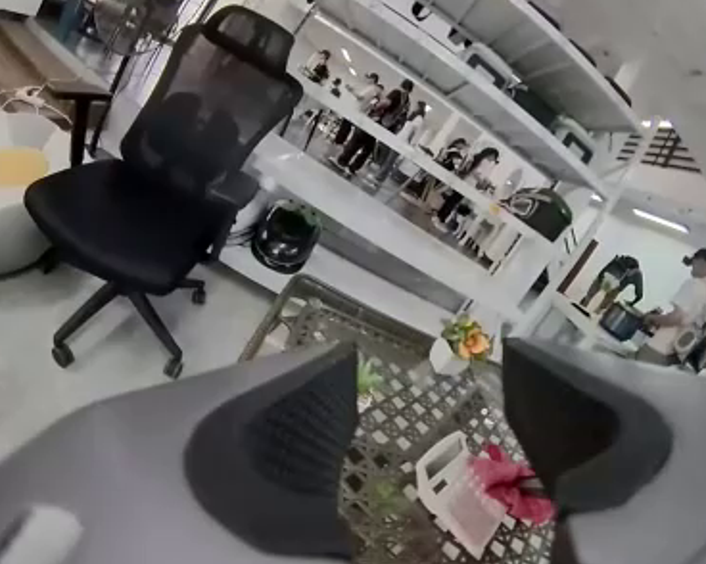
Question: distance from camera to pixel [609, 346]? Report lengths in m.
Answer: 1.41 m

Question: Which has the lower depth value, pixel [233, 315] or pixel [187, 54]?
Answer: pixel [187, 54]

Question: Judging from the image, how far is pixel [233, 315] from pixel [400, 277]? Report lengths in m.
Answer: 1.12 m

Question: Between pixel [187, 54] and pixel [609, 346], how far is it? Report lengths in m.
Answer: 2.62 m

